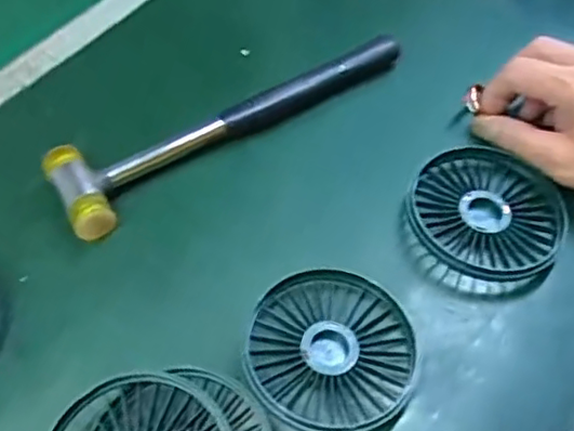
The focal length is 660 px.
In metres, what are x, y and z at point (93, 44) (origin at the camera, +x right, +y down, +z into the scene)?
(-0.142, -0.125, 0.476)

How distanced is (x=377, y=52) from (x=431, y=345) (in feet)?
0.663

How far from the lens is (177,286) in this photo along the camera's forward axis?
1.205ft

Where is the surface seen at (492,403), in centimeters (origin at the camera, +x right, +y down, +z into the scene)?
(10.2, 9.3, 33.0)

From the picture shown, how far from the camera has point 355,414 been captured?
0.326 meters

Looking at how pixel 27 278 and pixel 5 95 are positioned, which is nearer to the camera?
pixel 27 278

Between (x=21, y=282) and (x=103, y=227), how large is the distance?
0.177ft

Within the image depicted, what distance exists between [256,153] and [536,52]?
7.02 inches

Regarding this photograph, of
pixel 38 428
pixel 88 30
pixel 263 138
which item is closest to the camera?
pixel 38 428

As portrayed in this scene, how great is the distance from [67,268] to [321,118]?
18.5cm

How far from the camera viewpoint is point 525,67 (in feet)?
1.238

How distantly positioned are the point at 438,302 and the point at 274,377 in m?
0.101

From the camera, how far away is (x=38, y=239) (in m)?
0.386

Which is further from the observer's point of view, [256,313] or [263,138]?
[263,138]

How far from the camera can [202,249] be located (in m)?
0.384

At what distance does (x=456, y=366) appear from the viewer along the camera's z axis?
33.9 centimetres

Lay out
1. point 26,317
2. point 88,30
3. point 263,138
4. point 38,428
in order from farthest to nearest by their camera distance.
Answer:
1. point 88,30
2. point 263,138
3. point 26,317
4. point 38,428

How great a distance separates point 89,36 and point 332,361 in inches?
11.88

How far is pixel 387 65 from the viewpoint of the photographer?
44.6 centimetres

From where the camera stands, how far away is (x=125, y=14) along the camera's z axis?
1.593ft

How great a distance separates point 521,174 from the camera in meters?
0.398

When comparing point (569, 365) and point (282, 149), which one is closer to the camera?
point (569, 365)

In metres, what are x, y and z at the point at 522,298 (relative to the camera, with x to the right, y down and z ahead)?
(0.129, 0.045, 0.363)
